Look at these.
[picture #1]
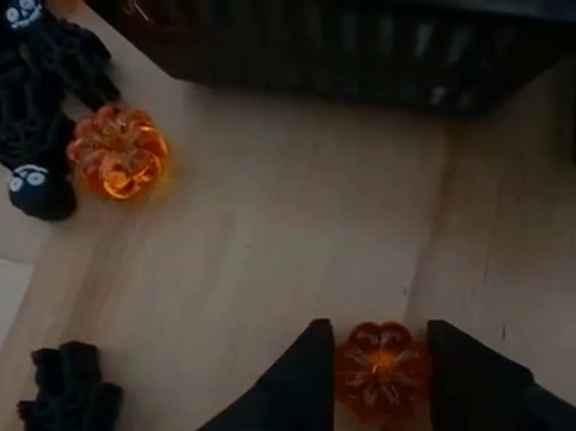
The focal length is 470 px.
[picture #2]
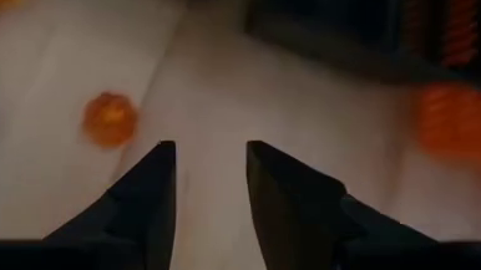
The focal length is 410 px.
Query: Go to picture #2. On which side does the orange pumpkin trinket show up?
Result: Left.
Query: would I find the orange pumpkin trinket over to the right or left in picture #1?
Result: Left.
